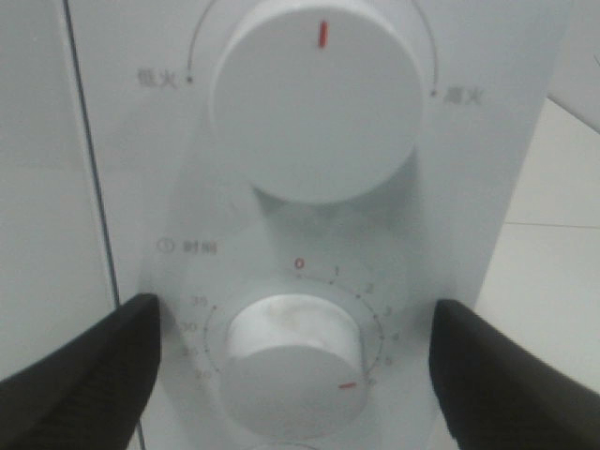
claw alignment to the timer dial at (290, 361): left 0.3 centimeters / down 0.1 centimeters
the timer dial at (290, 361) distance from lens: 11.0 centimeters
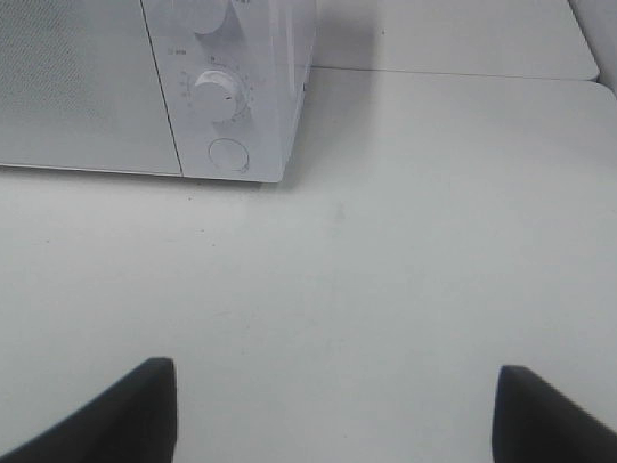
claw alignment to the microwave at (148, 80): left 14.3 centimeters / up 3.9 centimeters
the microwave at (148, 80) distance from lens: 44.7 centimeters
